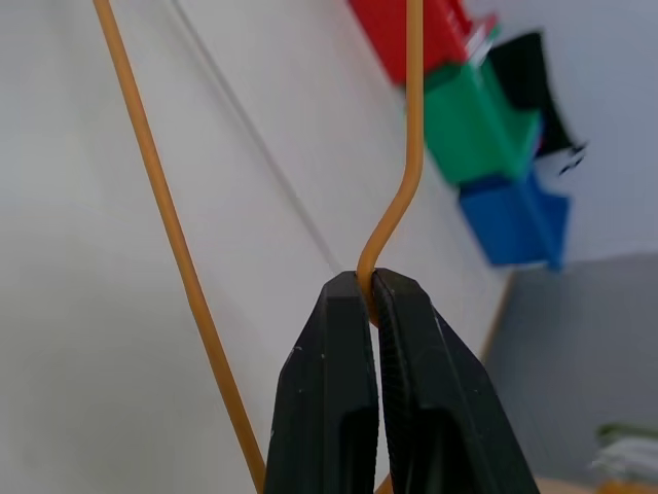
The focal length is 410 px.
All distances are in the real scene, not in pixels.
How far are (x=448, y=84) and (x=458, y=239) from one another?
166 mm

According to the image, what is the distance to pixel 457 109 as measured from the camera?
397mm

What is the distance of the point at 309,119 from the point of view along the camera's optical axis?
30.3 centimetres

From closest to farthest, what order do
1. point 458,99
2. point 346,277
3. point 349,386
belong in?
1. point 349,386
2. point 346,277
3. point 458,99

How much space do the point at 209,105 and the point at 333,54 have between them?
15.7 centimetres

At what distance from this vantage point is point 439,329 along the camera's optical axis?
0.235 ft

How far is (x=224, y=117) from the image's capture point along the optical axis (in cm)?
24.3

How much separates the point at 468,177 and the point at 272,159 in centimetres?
26.0

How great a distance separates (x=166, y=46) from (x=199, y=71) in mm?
22

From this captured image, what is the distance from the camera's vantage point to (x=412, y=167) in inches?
3.95

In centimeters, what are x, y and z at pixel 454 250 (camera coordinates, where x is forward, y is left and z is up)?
(44.5, -14.3, -0.3)

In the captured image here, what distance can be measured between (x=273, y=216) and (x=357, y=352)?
0.199 metres

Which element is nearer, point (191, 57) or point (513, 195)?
point (191, 57)

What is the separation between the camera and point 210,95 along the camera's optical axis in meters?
0.239

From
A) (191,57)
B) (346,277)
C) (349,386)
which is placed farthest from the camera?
(191,57)

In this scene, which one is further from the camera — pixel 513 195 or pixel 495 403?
pixel 513 195

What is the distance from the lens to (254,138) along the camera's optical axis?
0.258m

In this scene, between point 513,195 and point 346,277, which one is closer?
point 346,277

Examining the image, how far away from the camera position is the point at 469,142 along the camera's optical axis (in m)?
0.414

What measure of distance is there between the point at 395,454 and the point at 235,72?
0.249m

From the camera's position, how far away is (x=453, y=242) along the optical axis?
44.7cm

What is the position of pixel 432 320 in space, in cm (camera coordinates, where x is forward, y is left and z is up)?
(7.3, -1.9, -1.3)

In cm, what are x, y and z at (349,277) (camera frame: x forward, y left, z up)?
(9.2, -0.5, -0.7)
